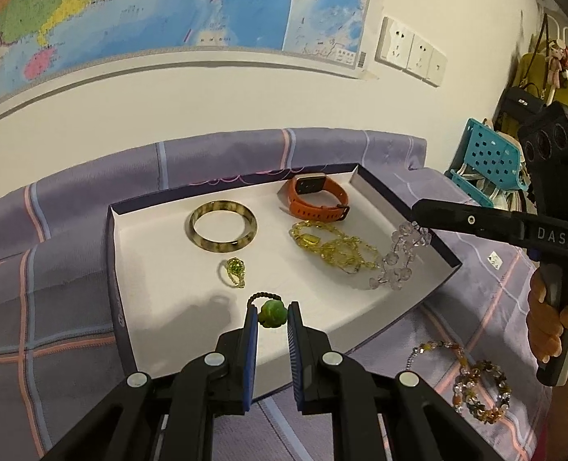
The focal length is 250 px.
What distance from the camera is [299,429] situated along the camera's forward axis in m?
0.118

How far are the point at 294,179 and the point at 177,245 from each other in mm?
141

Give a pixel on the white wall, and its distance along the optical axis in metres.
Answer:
(188, 102), 0.246 metres

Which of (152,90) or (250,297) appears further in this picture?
(152,90)

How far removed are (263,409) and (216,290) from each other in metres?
0.093

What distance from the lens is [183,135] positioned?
27.0 cm

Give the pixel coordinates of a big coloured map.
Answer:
(114, 21)

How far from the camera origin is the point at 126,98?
0.201 m

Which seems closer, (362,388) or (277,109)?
(362,388)

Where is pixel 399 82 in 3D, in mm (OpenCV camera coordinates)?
(224, -288, 386)

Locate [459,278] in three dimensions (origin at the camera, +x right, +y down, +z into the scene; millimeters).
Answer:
(212, 52, 243)

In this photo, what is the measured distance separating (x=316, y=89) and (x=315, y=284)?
27.8cm

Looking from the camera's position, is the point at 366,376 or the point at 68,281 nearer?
the point at 366,376

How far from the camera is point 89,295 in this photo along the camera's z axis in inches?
5.84

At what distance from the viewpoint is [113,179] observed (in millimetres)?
225

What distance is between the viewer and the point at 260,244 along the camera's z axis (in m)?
0.221

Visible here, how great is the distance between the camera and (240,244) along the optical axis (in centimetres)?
20.9

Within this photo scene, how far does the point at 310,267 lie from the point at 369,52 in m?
0.354

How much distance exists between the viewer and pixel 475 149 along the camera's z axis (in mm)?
658
